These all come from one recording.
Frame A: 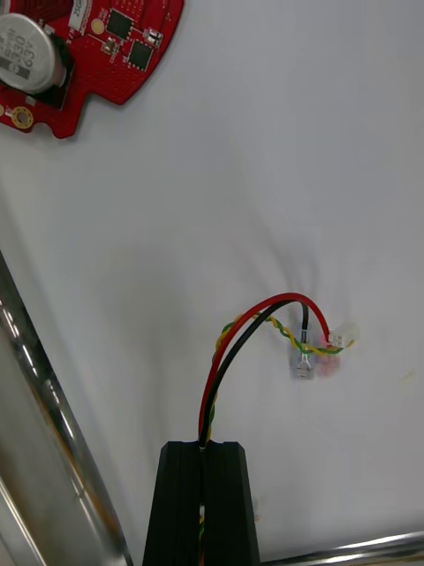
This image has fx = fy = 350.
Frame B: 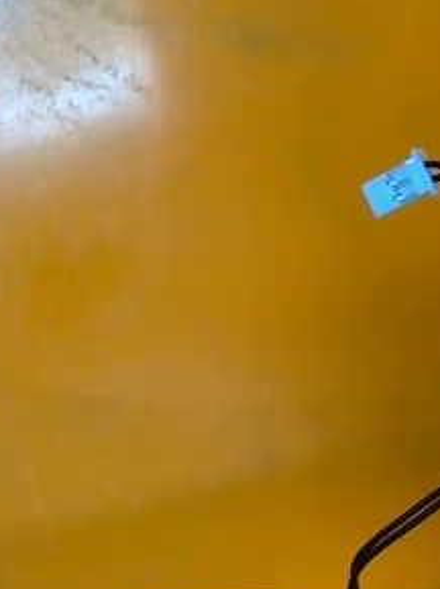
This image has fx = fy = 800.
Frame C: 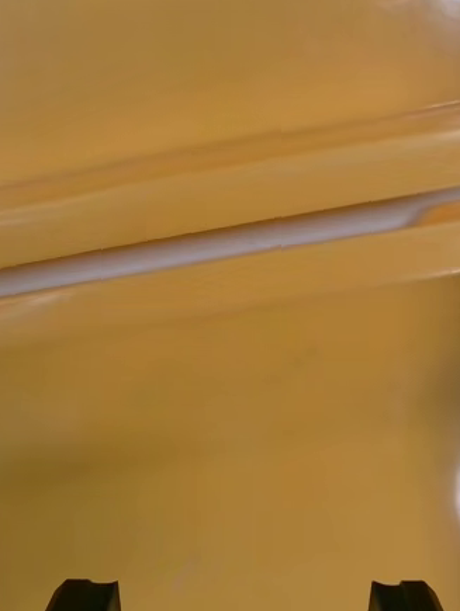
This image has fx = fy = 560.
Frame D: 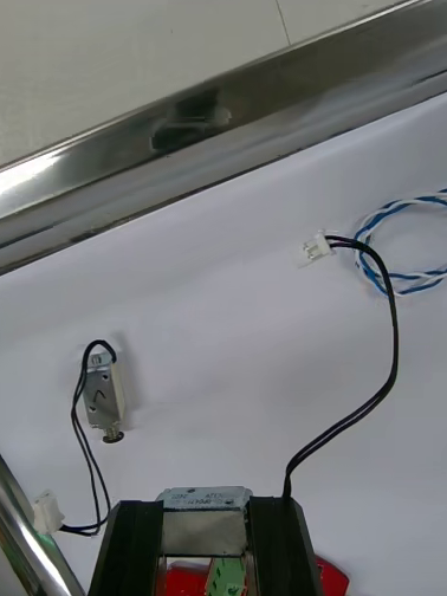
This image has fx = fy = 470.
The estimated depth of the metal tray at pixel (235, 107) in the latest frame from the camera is 11 cm.
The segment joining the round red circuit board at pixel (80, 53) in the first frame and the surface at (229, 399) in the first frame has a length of 13 cm.
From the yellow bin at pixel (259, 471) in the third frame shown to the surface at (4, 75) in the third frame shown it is 18 cm.
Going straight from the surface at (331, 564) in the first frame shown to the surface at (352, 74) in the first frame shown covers 20 cm.
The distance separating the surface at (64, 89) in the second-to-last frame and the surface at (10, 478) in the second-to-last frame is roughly 16 cm.
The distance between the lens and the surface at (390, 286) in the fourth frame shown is 15 cm.
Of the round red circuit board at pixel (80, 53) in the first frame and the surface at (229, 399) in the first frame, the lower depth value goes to the round red circuit board at pixel (80, 53) in the first frame.
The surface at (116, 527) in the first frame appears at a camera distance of 16 cm.
